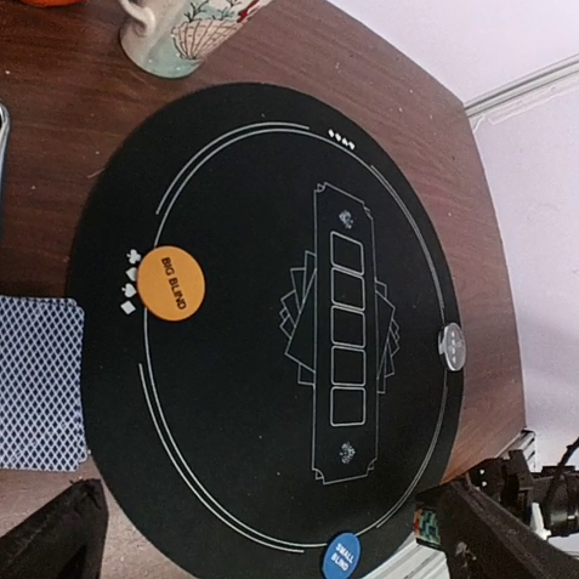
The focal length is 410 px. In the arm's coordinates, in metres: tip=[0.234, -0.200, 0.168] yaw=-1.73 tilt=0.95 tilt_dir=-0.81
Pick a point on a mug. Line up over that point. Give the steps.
Mug: at (169, 33)
Spot straight below the gripper: (99, 446)
Offset right in the image ≈ -0.007 m (as if seen from straight overhead; perspective puts the point's pixel right of the landing spot)
Offset up in the image ≈ 0.266 m
Image right, in the arm's axes = (cos(yaw), sin(yaw)) = (cos(-1.73), sin(-1.73)) = (-0.159, -0.987)
Image up, in the arm's axes = (-sin(yaw), cos(yaw)) = (0.987, -0.159)
Move = offset right × image right + offset up × image up = -0.007 × (-0.159, -0.987) + 0.266 × (0.987, -0.159) = (0.264, -0.035) m
Target = tip + move = (0.234, -0.200) + (0.264, -0.035) = (0.498, -0.235) m
Length of the move = √(0.264² + (-0.035)²) = 0.266 m
Already lined up (within 0.02 m)? 0.266 ≥ 0.02, so no
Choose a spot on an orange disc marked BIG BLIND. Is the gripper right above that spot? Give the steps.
Orange disc marked BIG BLIND: at (169, 281)
Spot straight below the gripper: (99, 446)
Offset right in the image ≈ 0.039 m
Offset up in the image ≈ 0.105 m
Image right, in the arm's axes = (cos(yaw), sin(yaw)) = (cos(-1.73), sin(-1.73)) = (-0.159, -0.987)
Image up, in the arm's axes = (-sin(yaw), cos(yaw)) = (0.987, -0.159)
Move = offset right × image right + offset up × image up = 0.039 × (-0.159, -0.987) + 0.105 × (0.987, -0.159) = (0.097, -0.055) m
Target = tip + move = (0.234, -0.200) + (0.097, -0.055) = (0.331, -0.255) m
Length of the move = √(0.097² + (-0.055)²) = 0.112 m
Lined up (within 0.02 m)? 0.112 ≥ 0.02, so no
